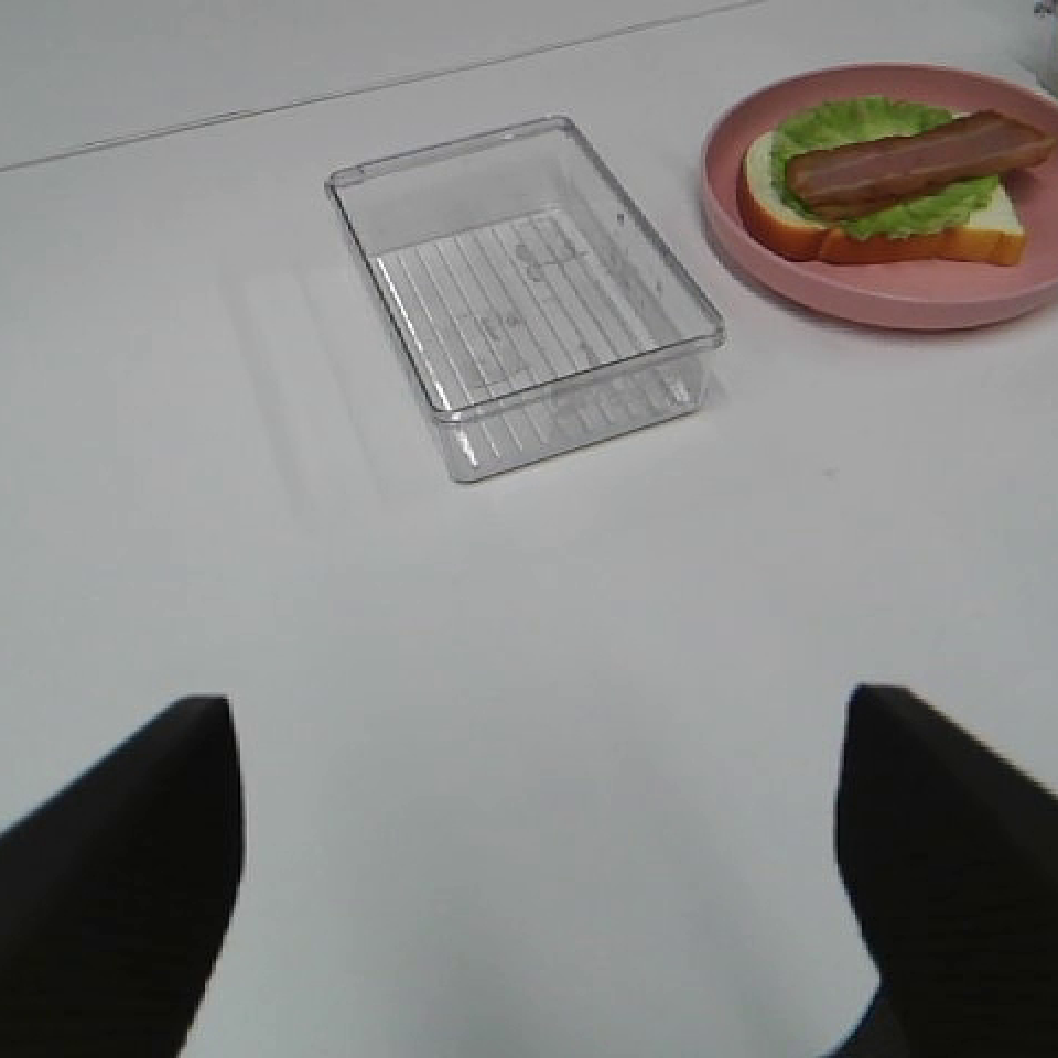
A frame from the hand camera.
### How far should the bread near [992, 236] move left/right, up/down and forward/back, in the camera's frame, to reach where the bacon strip near [860, 177] is?
Left by 6.2 cm, then up by 3.2 cm, then forward by 1.0 cm.

### For the lettuce to end up horizontally centred in the image, which way sideways does it need to move?
Left.

